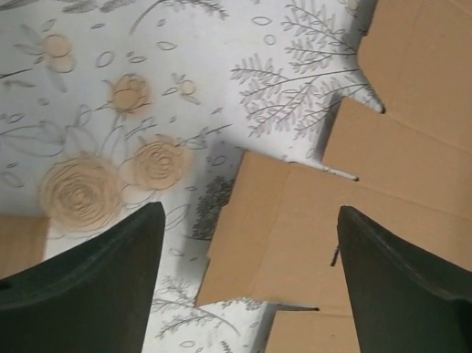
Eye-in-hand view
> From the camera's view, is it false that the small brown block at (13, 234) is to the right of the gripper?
yes
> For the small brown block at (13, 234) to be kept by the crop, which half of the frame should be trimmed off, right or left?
right
